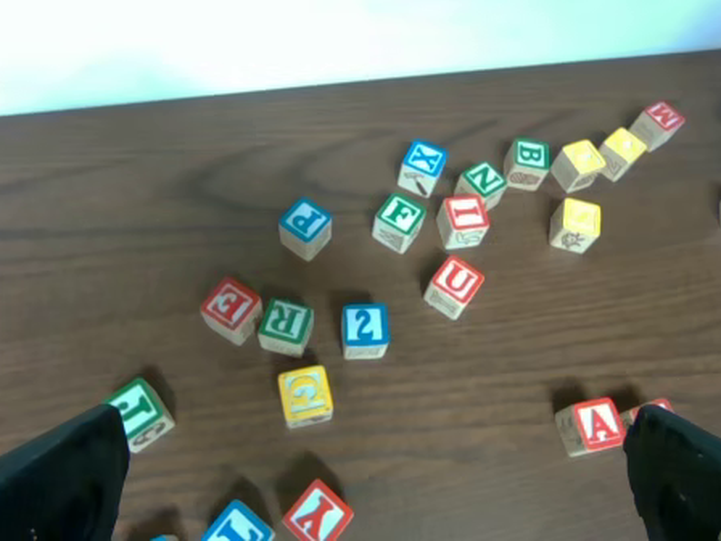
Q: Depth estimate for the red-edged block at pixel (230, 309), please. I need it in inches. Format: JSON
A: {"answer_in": 13.8}
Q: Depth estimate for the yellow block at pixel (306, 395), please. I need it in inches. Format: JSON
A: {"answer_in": 12.9}
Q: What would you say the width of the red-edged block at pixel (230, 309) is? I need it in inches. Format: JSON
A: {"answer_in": 1.4}
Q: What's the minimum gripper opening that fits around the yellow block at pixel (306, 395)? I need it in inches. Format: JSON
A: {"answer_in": 1.1}
